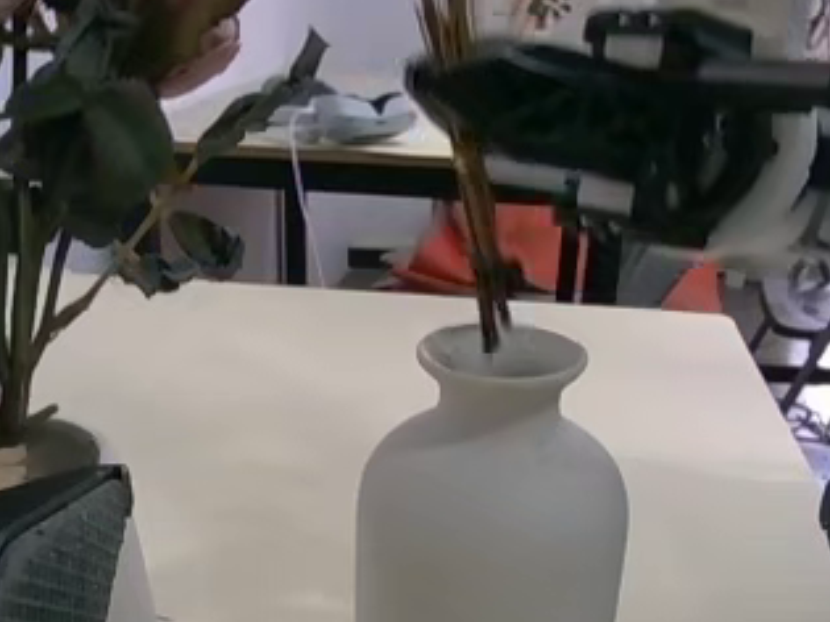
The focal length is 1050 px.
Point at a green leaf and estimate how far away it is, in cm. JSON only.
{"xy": [206, 241], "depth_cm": 20.7}
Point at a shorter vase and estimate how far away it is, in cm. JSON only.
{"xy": [494, 515], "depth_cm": 25.1}
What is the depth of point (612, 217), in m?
0.30
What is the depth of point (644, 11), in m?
0.29
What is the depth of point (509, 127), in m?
0.26
